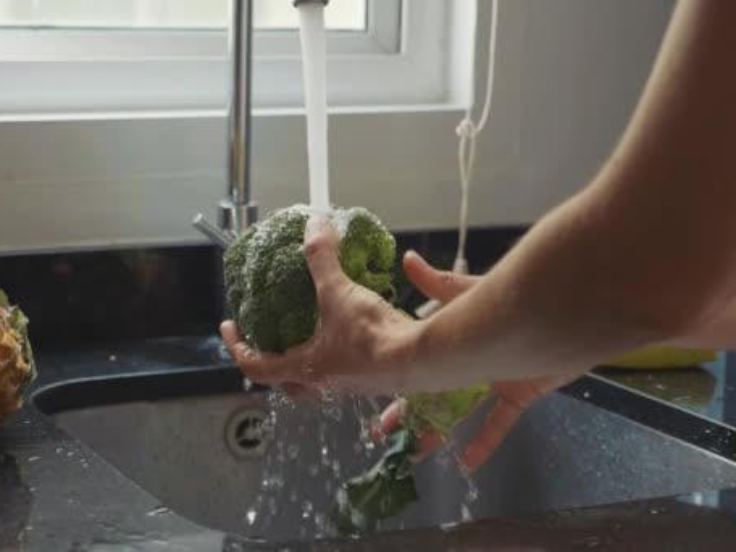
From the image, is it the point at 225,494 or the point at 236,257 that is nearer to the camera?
the point at 236,257

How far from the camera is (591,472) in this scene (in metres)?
1.52

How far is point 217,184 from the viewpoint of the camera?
1729 millimetres

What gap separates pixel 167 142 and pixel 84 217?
121 mm

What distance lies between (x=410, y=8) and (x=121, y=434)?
0.65 meters

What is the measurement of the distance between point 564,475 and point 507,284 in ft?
2.51

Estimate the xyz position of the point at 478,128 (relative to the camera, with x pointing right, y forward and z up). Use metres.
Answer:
(0.13, 1.79, 0.17)

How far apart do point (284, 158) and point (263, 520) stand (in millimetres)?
428

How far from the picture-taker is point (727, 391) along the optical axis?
1.60m

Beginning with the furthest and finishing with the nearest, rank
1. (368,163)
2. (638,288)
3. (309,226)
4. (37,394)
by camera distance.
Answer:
(368,163), (37,394), (309,226), (638,288)

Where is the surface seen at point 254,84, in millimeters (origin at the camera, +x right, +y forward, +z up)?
(-132, 1784, 221)

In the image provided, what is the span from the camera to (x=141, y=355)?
164cm

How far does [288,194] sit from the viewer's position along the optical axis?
1.76 m

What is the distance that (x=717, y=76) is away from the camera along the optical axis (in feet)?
2.29

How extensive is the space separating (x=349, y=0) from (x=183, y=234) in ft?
1.28

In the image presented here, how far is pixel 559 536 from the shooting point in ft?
3.69

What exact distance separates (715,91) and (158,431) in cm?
98

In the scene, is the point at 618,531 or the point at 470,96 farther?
the point at 470,96

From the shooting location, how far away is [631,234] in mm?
755

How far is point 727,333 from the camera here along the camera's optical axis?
1200 millimetres

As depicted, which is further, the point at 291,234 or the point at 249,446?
the point at 249,446

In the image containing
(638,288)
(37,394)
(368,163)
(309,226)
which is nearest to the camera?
(638,288)

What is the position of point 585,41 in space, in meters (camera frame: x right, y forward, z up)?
(0.26, 1.86, 0.28)
